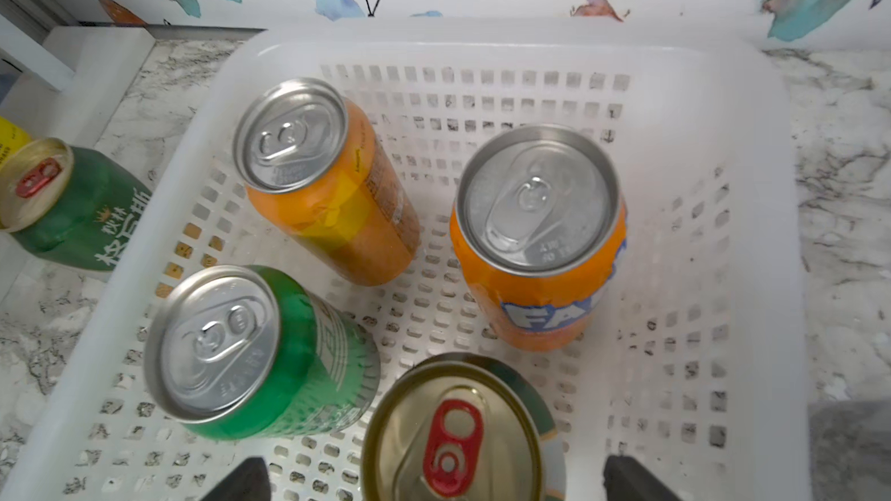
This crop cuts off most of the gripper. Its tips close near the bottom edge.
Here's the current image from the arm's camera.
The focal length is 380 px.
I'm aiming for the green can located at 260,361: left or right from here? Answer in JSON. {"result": "left"}
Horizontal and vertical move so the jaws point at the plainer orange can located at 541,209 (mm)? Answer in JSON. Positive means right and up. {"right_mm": 36, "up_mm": 47}
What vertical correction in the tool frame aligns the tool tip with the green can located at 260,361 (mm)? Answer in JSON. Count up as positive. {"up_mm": 2}
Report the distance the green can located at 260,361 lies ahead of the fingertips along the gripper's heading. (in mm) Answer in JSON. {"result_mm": 40}
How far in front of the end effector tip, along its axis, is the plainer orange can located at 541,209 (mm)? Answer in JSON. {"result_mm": 58}
